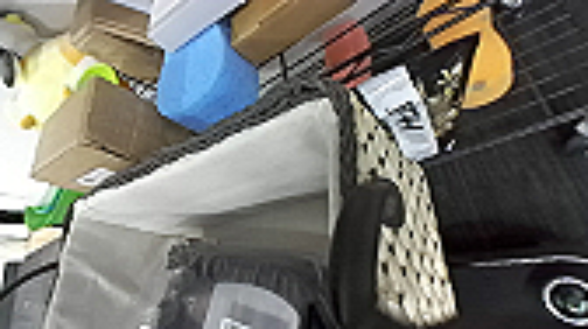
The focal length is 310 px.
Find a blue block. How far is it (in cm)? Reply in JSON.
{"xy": [208, 82], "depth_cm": 32.9}
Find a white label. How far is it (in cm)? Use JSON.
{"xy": [390, 89], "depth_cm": 40.3}
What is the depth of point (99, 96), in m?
0.343
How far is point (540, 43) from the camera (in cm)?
61.3
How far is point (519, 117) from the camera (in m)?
0.613
